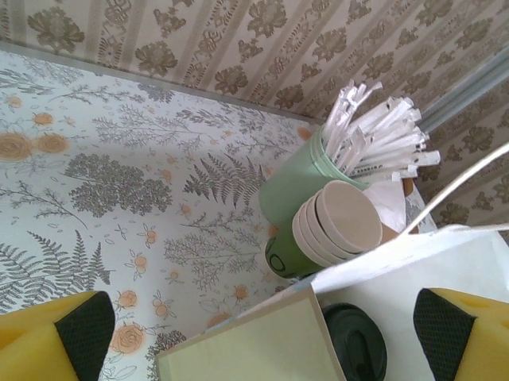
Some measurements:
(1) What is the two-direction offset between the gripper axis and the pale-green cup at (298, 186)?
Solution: right: 54 mm, down: 110 mm
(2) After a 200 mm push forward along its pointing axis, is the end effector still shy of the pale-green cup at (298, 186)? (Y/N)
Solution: Y
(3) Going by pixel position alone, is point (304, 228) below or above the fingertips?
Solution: above
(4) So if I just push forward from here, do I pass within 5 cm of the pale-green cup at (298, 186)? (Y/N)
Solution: N
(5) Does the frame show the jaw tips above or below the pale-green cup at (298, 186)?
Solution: below
